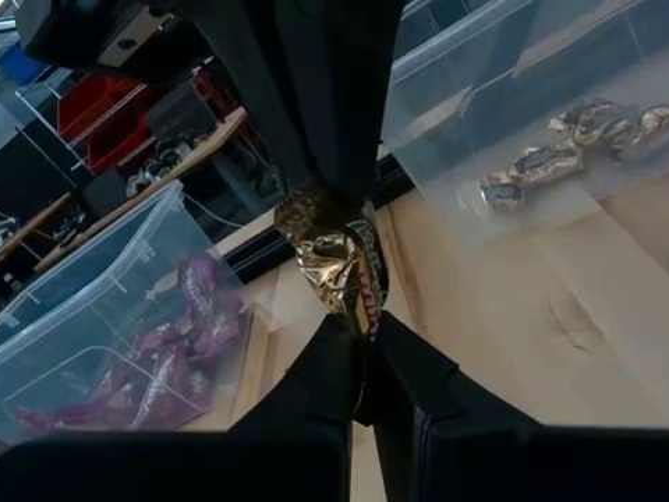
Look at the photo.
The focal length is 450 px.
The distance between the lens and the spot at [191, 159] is 2.363 m.
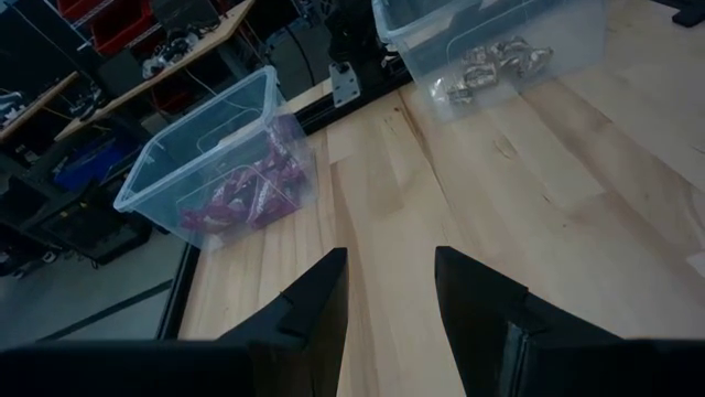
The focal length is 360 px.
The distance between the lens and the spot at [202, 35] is 2.454 m.
